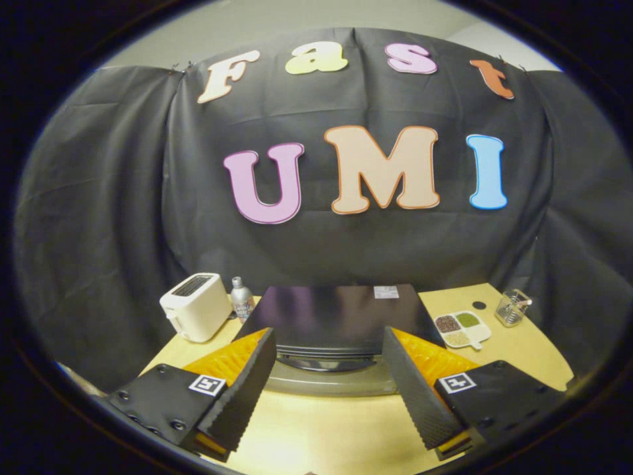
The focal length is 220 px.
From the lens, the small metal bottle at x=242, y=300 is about 53 centimeters away.
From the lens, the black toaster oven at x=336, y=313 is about 36 centimeters away.
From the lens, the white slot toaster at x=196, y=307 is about 48 centimeters away.
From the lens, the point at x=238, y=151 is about 68 centimeters away.
